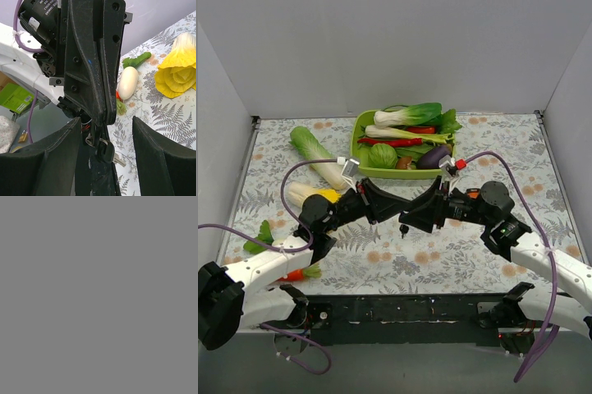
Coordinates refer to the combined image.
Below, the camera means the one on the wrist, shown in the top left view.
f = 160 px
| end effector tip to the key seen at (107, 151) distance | 3 centimeters |
